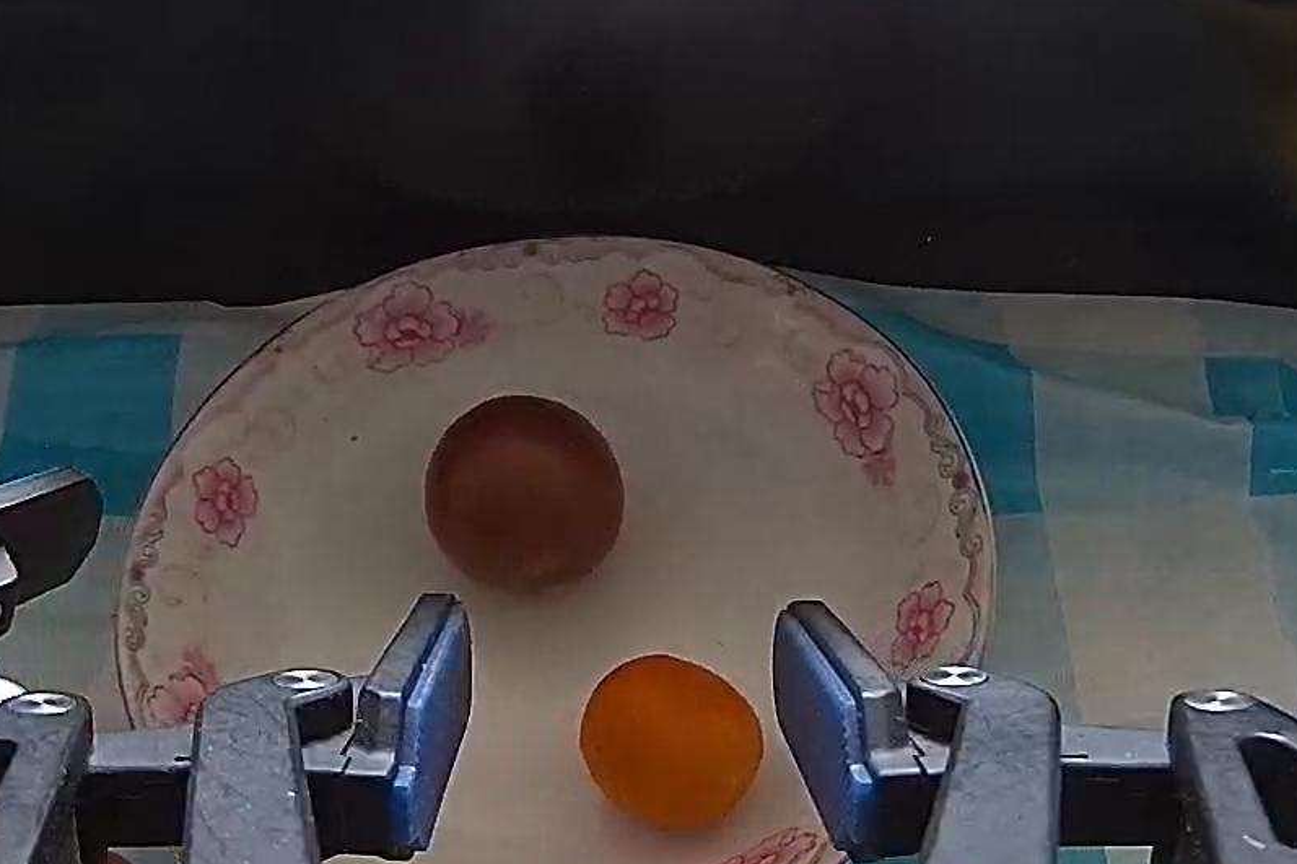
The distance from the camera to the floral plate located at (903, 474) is 260 millimetres.
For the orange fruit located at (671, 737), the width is 35 millimetres.
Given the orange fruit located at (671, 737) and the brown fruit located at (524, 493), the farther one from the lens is the brown fruit.
